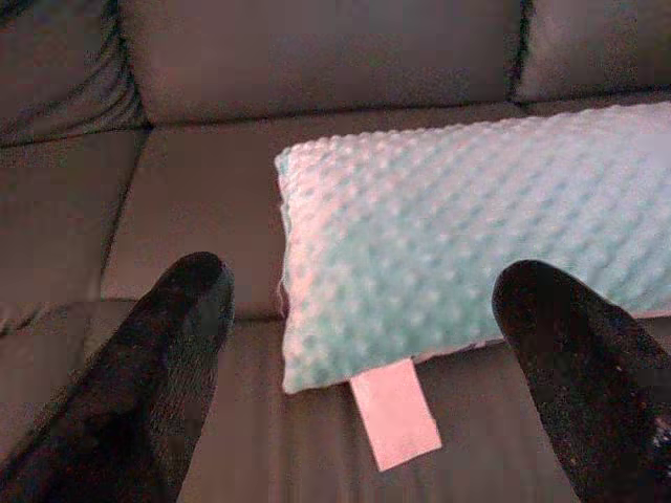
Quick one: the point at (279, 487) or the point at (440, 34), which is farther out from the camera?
The point at (440, 34), I'd say.
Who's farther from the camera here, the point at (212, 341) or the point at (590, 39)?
The point at (590, 39) is the farther one.
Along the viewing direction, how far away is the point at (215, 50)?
Close to 0.535 m.
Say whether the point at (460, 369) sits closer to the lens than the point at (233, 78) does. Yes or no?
Yes.
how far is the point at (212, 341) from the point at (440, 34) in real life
0.572 m or so.
